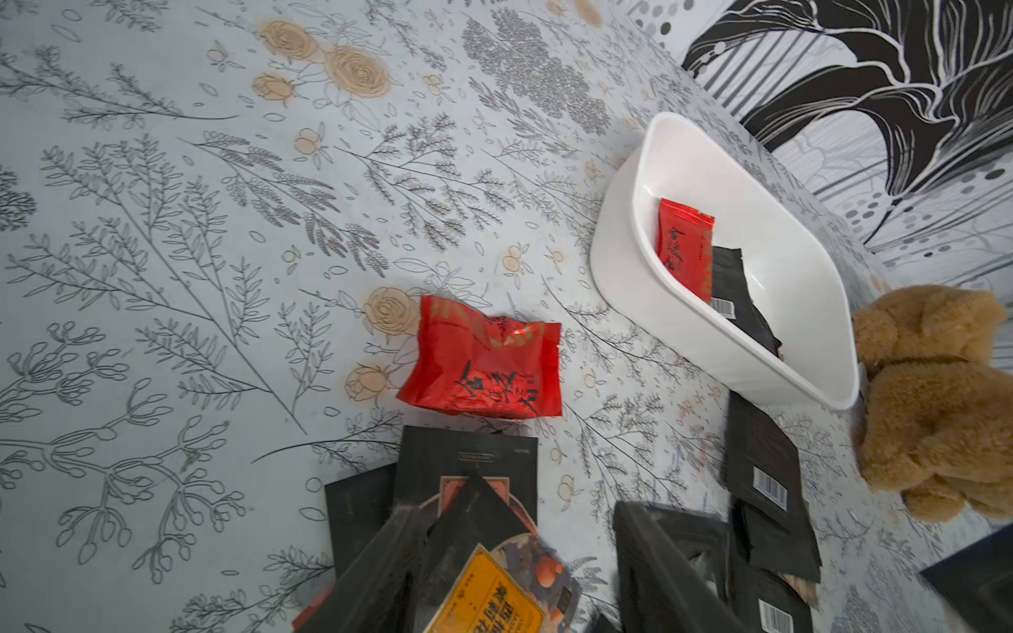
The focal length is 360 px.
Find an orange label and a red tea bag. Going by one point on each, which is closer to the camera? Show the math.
Orange label: pixel (487, 605), depth ≈ 16.0 cm
Red tea bag: pixel (487, 367), depth ≈ 18.8 cm
Comparison: 16.0 < 18.8
Answer: orange label
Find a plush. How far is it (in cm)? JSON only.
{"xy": [930, 429], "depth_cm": 34.9}
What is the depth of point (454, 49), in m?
0.293
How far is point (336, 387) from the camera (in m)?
0.179
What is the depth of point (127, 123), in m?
0.173
